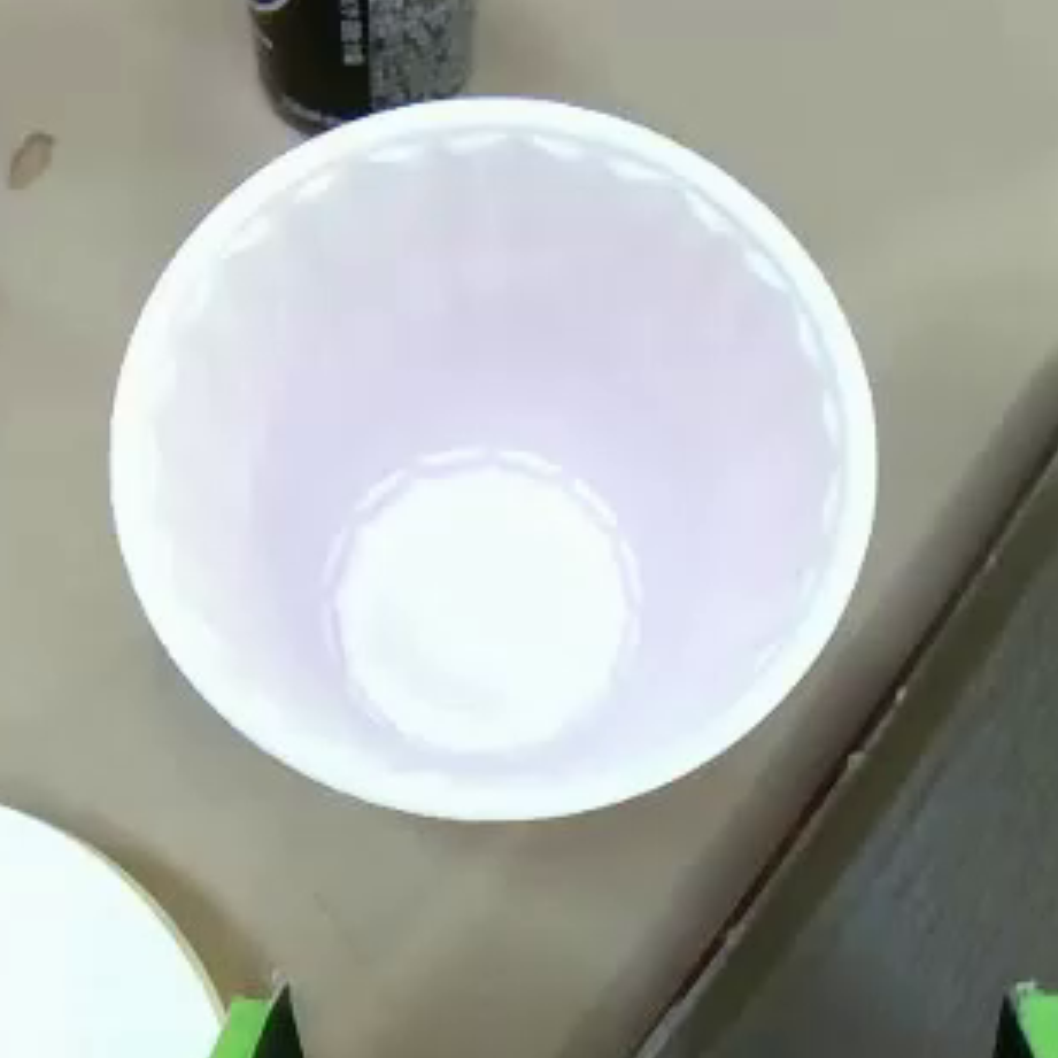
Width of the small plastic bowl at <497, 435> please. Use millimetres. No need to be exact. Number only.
97
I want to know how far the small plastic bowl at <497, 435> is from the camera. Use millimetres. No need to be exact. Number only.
241
